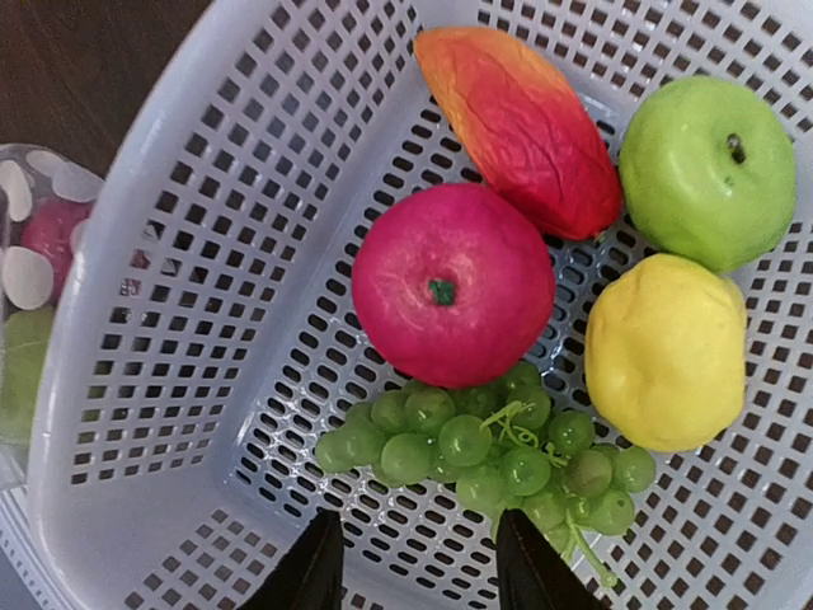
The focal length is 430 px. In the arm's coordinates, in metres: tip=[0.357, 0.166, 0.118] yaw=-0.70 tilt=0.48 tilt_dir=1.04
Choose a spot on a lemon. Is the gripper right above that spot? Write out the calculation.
Lemon: at (665, 350)
Where the gripper would land: (432, 468)
Error right in the picture ≈ 0.079 m
Error up in the picture ≈ 0.039 m
Picture right, in the arm's axes = (cos(yaw), sin(yaw)) = (cos(-0.70), sin(-0.70)) = (0.765, -0.644)
Picture up, in the arm's axes = (-sin(yaw), cos(yaw)) = (0.644, 0.765)
Move = error right * picture right + error up * picture up = 0.079 * (0.765, -0.644) + 0.039 * (0.644, 0.765) = (0.086, -0.021) m
Target = tip + move = (0.357, 0.166) + (0.086, -0.021) = (0.443, 0.145) m
Distance to move = sqrt(0.086^2 + (-0.021)^2) = 0.089 m
Lined up (within 0.02 m)? 0.089 >= 0.02, so no
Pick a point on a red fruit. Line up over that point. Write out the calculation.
Red fruit: at (455, 286)
Where the gripper would land: (432, 468)
Error right in the picture ≈ 0.009 m
Error up in the picture ≈ 0.061 m
Picture right, in the arm's axes = (cos(yaw), sin(yaw)) = (cos(-0.70), sin(-0.70)) = (0.765, -0.644)
Picture up, in the arm's axes = (-sin(yaw), cos(yaw)) = (0.644, 0.765)
Move = error right * picture right + error up * picture up = 0.009 * (0.765, -0.644) + 0.061 * (0.644, 0.765) = (0.046, 0.041) m
Target = tip + move = (0.357, 0.166) + (0.046, 0.041) = (0.403, 0.207) m
Distance to move = sqrt(0.046^2 + 0.041^2) = 0.062 m
Lined up already (within 0.02 m)? 0.062 >= 0.02, so no
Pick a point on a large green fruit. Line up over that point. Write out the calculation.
Large green fruit: at (706, 151)
Where the gripper would land: (432, 468)
Error right in the picture ≈ 0.098 m
Error up in the picture ≈ 0.105 m
Picture right, in the arm's axes = (cos(yaw), sin(yaw)) = (cos(-0.70), sin(-0.70)) = (0.765, -0.644)
Picture up, in the arm's axes = (-sin(yaw), cos(yaw)) = (0.644, 0.765)
Move = error right * picture right + error up * picture up = 0.098 * (0.765, -0.644) + 0.105 * (0.644, 0.765) = (0.143, 0.017) m
Target = tip + move = (0.357, 0.166) + (0.143, 0.017) = (0.500, 0.183) m
Distance to move = sqrt(0.143^2 + 0.017^2) = 0.144 m
Lined up already (within 0.02 m)? 0.144 >= 0.02, so no
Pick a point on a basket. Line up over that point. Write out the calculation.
Basket: at (210, 348)
Where the gripper would land: (432, 468)
Error right in the picture ≈ -0.093 m
Error up in the picture ≈ 0.042 m
Picture right, in the arm's axes = (cos(yaw), sin(yaw)) = (cos(-0.70), sin(-0.70)) = (0.765, -0.644)
Picture up, in the arm's axes = (-sin(yaw), cos(yaw)) = (0.644, 0.765)
Move = error right * picture right + error up * picture up = -0.093 * (0.765, -0.644) + 0.042 * (0.644, 0.765) = (-0.044, 0.092) m
Target = tip + move = (0.357, 0.166) + (-0.044, 0.092) = (0.313, 0.258) m
Distance to move = sqrt((-0.044)^2 + 0.092^2) = 0.102 m
Lined up already (within 0.02 m)? 0.102 >= 0.02, so no
